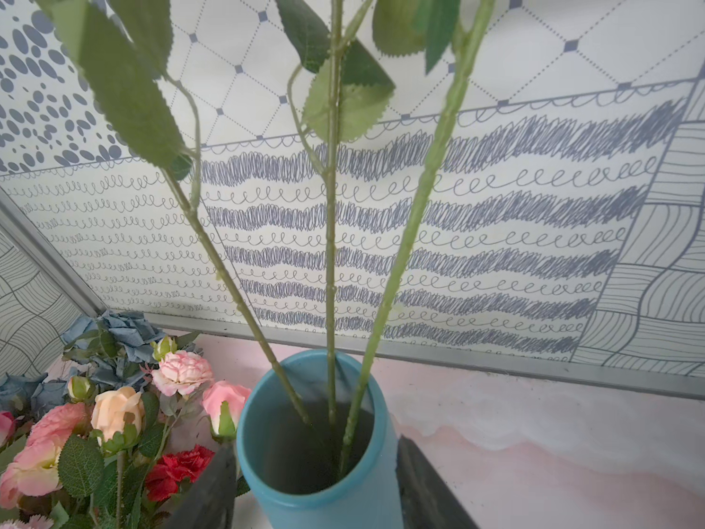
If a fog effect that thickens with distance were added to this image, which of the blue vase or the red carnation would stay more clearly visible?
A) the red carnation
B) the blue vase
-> B
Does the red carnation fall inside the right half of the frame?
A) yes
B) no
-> B
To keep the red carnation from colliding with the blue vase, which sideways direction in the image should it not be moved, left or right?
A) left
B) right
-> B
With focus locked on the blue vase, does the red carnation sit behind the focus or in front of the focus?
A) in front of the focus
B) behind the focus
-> B
